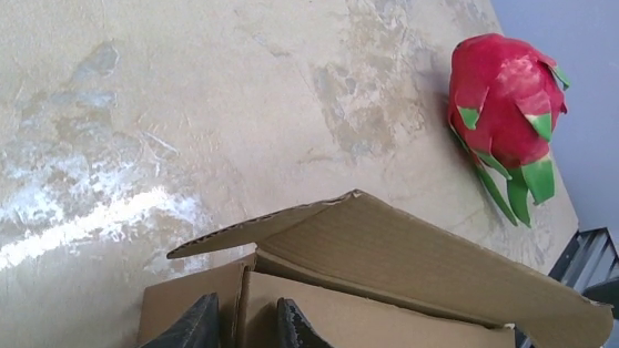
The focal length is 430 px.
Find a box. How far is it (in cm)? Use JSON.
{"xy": [417, 304], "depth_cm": 19.3}
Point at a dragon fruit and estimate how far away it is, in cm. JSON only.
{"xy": [506, 99], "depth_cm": 35.8}
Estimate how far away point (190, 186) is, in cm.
24.4
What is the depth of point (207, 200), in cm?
24.9
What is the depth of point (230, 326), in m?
0.141
